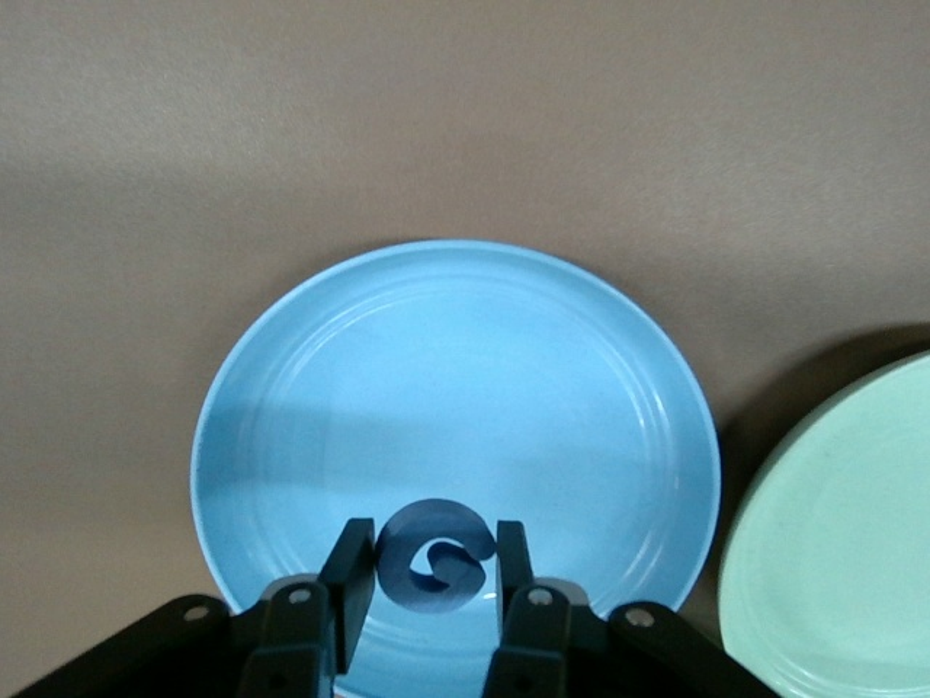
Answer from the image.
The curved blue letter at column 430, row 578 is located 0.9 centimeters from the end effector's fingertips.
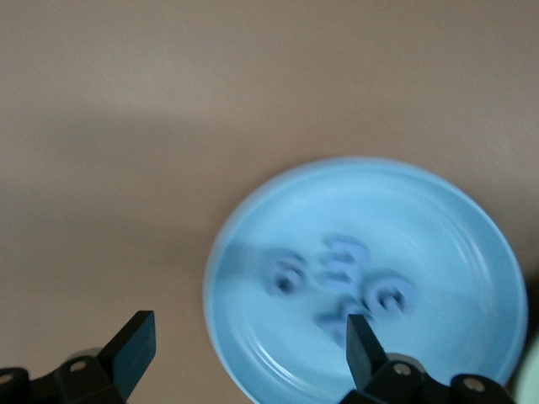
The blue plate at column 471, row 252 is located 16.1 centimeters from the end effector's fingertips.
